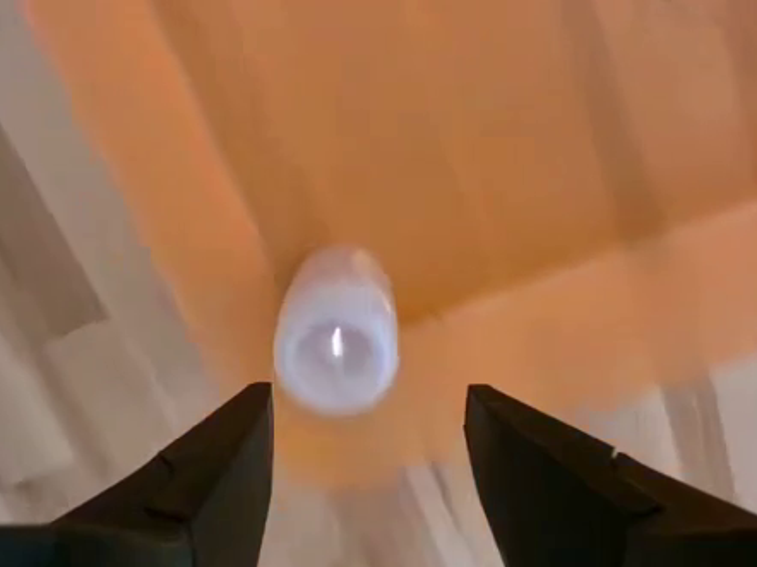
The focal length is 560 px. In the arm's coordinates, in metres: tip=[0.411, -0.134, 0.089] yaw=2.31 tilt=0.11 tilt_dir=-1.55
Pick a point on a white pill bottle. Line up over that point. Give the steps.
White pill bottle: pixel (336, 350)
Going straight down, the gripper lands at: (377, 346)
Gap right in the image ≈ -0.011 m
Gap up in the image ≈ -0.001 m
Image right, in the arm's axes = (cos(yaw), sin(yaw)) = (cos(2.31), sin(2.31)) = (-0.674, 0.739)
Image up, in the arm's axes = (-sin(yaw), cos(yaw)) = (-0.739, -0.674)
Move = gap right × image right + gap up × image up = -0.011 × (-0.674, 0.739) + (-0.001) × (-0.739, -0.674) = (0.008, -0.007) m
Goal = tip + move = (0.411, -0.134) + (0.008, -0.007) = (0.419, -0.141) m
Distance to move = √(0.008² + (-0.007)²) = 0.011 m
Lined up before moving (within 0.02 m)? 0.011 < 0.02, so yes
